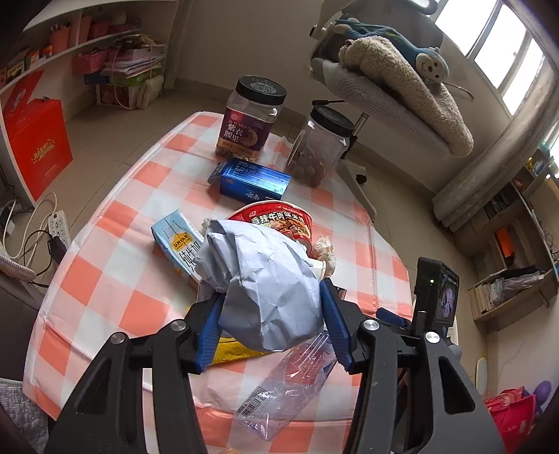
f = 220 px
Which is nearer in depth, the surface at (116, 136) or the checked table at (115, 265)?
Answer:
The checked table at (115, 265) is in front.
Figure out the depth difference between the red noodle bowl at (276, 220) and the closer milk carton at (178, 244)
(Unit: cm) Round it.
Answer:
Roughly 5 cm farther from the camera.
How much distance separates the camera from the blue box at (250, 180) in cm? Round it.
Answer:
Estimated at 35 cm.
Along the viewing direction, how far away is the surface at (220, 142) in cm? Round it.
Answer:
Estimated at 40 cm.
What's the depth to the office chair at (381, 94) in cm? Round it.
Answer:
It's 39 cm away.
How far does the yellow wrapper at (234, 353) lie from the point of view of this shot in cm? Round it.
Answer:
Maybe 22 cm.
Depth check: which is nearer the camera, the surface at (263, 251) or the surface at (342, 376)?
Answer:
That's the surface at (263, 251).
